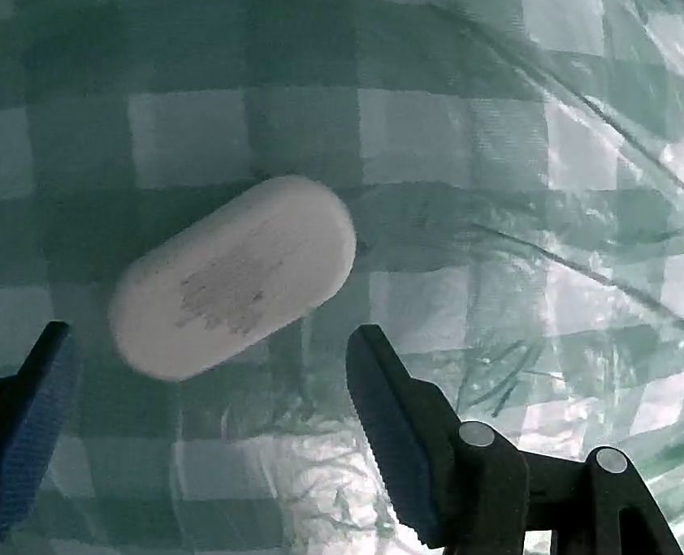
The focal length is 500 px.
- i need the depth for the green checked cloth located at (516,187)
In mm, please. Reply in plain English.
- The distance between the lens and the green checked cloth located at (516,187) is 164mm.
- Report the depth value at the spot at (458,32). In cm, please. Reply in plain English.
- From the lens, the spot at (458,32) is about 14.6cm away.
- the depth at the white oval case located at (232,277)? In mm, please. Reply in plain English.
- Relative to the camera, the white oval case located at (232,277) sits at a depth of 127mm.
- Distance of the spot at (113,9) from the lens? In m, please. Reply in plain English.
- The z-distance from the camera to the spot at (113,9) is 0.123m.
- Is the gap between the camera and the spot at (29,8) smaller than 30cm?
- yep
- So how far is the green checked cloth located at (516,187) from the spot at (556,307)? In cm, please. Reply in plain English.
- The distance of the green checked cloth located at (516,187) from the spot at (556,307) is about 5.0cm.
